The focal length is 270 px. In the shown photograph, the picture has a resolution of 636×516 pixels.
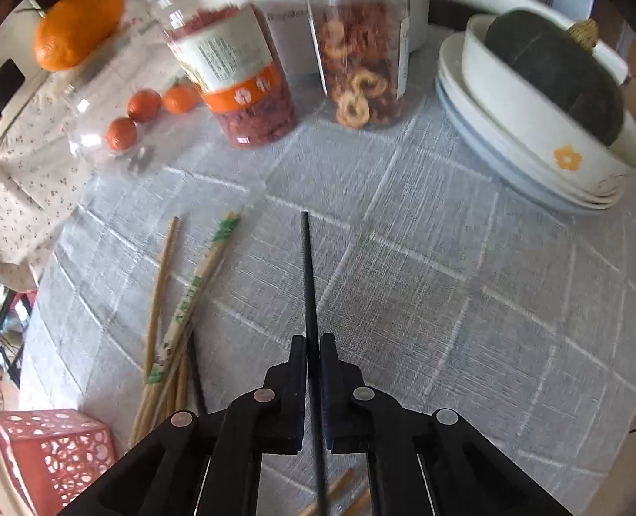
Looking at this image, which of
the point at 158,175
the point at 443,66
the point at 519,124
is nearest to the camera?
the point at 519,124

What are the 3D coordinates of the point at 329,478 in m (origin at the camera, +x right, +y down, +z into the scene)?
(0.007, 0.116, 0.106)

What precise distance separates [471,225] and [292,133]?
0.135 m

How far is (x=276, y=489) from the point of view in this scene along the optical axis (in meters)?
0.107

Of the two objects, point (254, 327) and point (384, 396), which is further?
point (254, 327)

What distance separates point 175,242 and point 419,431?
17.6 centimetres

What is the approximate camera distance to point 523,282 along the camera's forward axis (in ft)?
0.397

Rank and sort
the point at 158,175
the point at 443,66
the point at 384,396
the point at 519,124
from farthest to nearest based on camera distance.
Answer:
1. the point at 158,175
2. the point at 443,66
3. the point at 519,124
4. the point at 384,396

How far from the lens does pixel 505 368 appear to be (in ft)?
0.357

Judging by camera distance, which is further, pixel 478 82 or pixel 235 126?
pixel 235 126

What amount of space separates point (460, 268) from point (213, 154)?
0.188 meters

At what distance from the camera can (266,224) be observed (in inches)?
6.20

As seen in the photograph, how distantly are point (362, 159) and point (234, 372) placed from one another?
149mm

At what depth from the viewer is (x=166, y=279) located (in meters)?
0.157

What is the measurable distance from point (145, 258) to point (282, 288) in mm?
112

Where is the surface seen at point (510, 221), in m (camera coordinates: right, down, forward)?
(0.118, -0.024, 0.133)

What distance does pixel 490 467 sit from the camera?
0.131 ft

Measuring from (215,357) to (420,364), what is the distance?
4.38 inches

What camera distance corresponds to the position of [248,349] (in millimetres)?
136

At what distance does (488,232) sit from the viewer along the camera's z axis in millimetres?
134

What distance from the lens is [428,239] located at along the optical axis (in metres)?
0.139

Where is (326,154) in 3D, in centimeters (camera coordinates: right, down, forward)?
(0.5, -6.8, 16.7)
